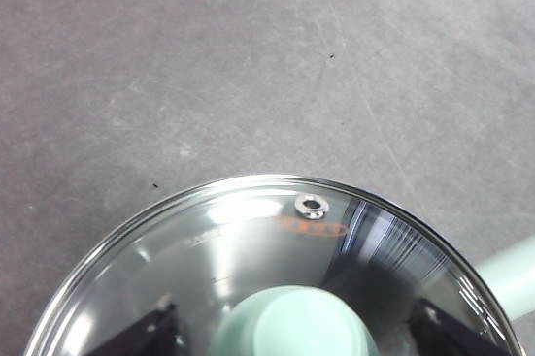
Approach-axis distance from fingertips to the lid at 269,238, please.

4.4 cm

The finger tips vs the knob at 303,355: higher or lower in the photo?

Higher

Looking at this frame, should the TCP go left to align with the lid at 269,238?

Yes

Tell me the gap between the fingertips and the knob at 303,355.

2.3 cm

